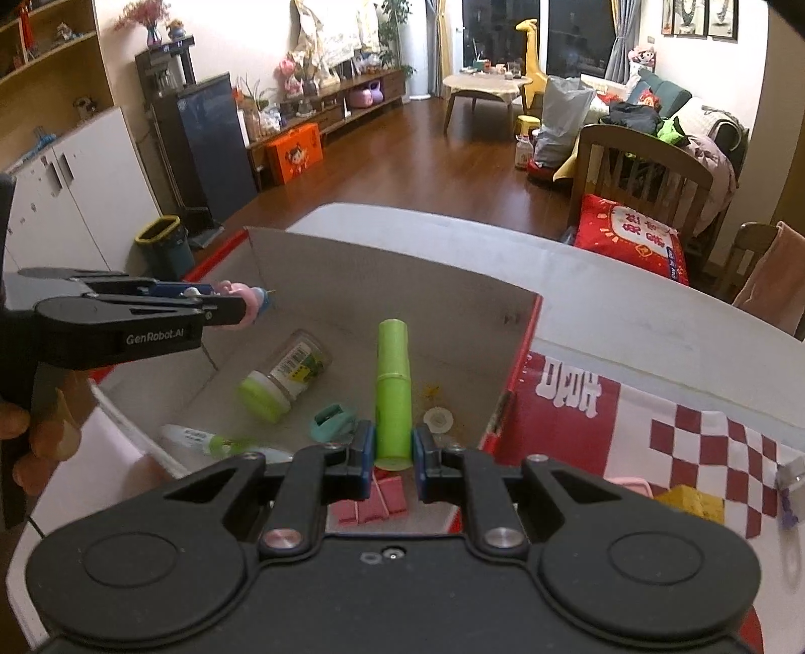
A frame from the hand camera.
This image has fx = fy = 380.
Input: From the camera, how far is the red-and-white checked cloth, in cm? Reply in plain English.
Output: Estimated at 25.2 cm.
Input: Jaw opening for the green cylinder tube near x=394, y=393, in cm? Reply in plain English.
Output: Approximately 1.5 cm.
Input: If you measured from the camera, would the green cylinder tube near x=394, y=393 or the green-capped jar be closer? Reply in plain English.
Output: Pretty sure it's the green cylinder tube.
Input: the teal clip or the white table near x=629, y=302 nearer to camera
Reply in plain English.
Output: the teal clip
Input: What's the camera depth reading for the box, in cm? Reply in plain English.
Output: That's 30.0 cm.
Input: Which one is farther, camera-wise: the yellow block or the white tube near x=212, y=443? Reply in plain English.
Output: The white tube is the more distant one.
